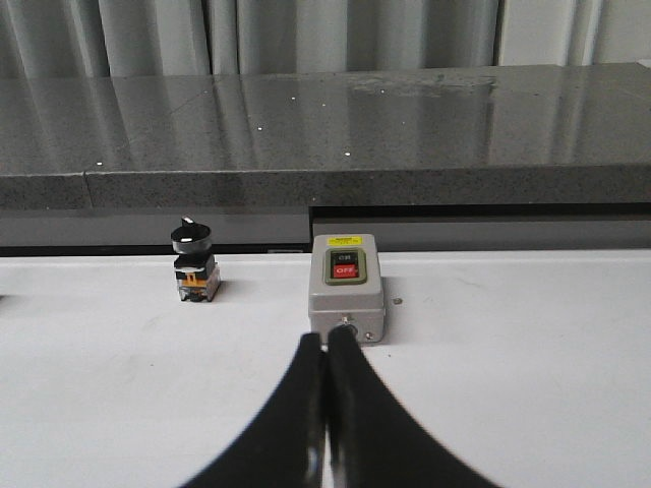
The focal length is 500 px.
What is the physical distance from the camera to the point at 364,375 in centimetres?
9.0

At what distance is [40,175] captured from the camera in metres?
0.504

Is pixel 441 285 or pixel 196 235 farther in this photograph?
pixel 441 285

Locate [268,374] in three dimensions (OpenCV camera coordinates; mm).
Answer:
(-40, 105, 371)

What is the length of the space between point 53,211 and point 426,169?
387mm

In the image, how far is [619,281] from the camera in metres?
0.466

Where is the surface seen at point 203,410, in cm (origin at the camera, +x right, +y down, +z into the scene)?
(-8.0, 12.1, 34.2)

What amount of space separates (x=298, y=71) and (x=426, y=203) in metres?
0.705

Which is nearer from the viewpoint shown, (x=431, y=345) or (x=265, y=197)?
(x=431, y=345)

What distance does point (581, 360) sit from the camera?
1.218 ft

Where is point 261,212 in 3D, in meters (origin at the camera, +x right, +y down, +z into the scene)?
(-0.063, -0.020, 0.524)

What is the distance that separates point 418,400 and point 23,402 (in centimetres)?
27.5

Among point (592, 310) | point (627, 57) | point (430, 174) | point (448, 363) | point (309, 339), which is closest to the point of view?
point (309, 339)

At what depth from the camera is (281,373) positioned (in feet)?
1.220

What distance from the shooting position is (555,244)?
523mm

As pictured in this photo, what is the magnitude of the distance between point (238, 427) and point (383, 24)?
941mm

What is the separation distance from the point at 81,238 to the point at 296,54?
699 millimetres

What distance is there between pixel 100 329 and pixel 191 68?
0.775m

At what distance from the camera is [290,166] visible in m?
0.503

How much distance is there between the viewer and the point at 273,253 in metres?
0.544

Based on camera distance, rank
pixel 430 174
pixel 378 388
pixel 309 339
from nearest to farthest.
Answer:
1. pixel 378 388
2. pixel 309 339
3. pixel 430 174

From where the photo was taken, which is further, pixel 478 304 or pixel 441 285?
pixel 441 285

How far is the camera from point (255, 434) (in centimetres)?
7.3
